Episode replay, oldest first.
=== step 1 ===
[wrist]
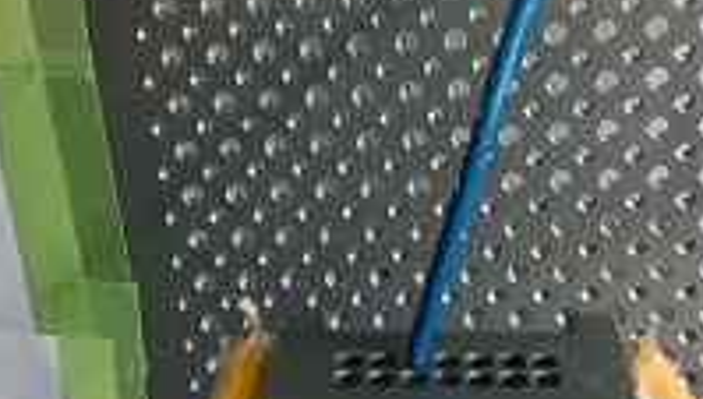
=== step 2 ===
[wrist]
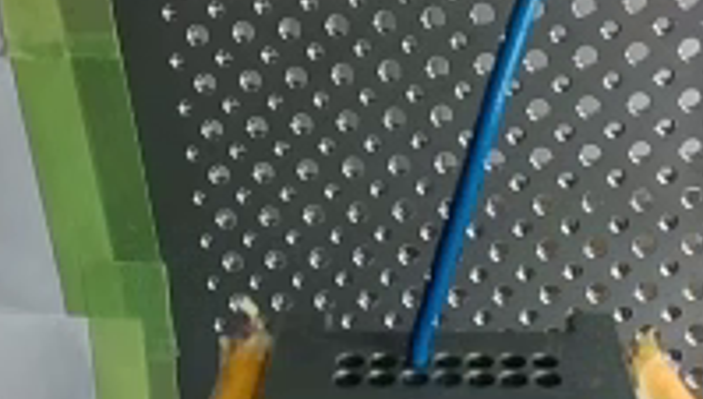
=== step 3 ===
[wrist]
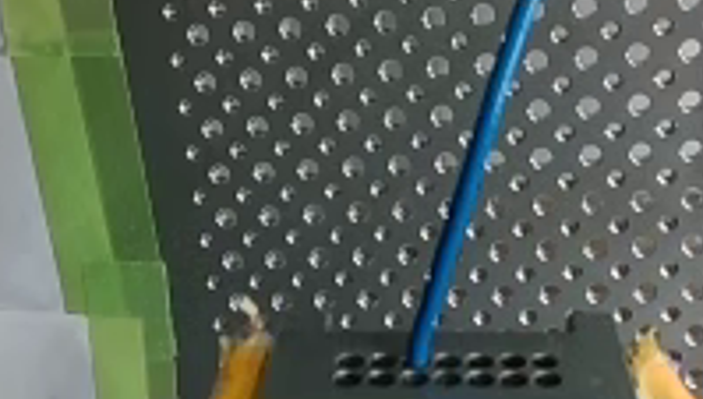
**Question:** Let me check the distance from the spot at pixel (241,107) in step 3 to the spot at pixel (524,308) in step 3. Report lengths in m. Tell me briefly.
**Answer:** 0.149 meters or so.

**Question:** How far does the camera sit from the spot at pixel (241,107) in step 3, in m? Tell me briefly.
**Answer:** Estimated at 0.457 meters.

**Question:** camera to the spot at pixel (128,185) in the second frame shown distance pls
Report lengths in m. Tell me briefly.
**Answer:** Maybe 0.479 meters.

